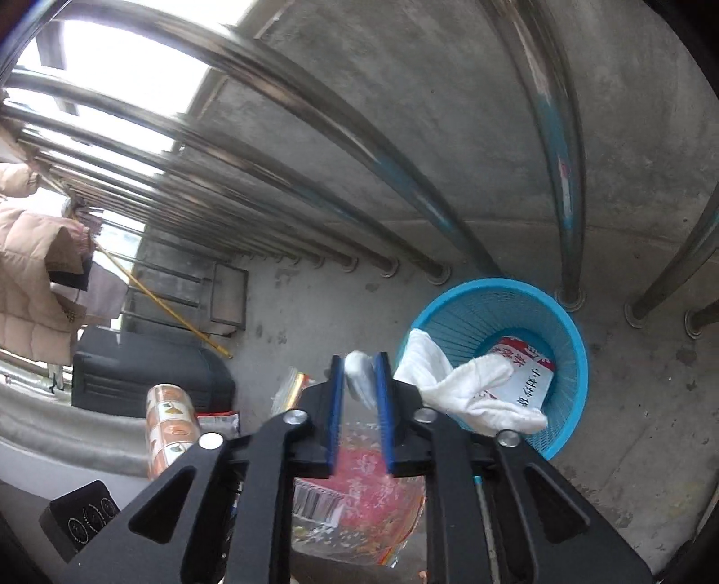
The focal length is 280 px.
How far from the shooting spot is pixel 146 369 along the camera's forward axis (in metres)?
0.835

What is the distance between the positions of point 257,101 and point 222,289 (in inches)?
39.00

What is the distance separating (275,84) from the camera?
0.433 ft

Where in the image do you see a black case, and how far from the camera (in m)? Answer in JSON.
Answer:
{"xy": [148, 373], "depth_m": 0.834}

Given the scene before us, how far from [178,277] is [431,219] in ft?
5.101

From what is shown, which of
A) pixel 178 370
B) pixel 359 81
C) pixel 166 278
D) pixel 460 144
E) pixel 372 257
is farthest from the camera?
pixel 166 278

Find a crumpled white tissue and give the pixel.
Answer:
(450, 382)

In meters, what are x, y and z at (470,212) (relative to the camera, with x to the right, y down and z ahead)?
(0.232, -0.172, 0.514)

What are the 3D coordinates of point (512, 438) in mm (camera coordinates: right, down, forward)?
(45, 41, 63)

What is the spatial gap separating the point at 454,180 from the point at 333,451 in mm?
463

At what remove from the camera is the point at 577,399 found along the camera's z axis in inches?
7.69

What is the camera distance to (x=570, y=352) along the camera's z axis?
0.243m

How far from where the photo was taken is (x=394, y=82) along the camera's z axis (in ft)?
0.808

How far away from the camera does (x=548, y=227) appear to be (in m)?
0.425

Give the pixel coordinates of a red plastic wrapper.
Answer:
(360, 494)

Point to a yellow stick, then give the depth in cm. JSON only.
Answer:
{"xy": [165, 307], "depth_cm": 108.2}

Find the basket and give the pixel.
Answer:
[571,360]

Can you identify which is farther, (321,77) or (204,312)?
(204,312)

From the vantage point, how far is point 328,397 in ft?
0.309

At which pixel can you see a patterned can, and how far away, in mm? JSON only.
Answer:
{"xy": [170, 427], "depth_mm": 482}

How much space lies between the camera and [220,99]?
324mm

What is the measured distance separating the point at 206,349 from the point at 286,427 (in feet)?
4.833

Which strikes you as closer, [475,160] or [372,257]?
[475,160]
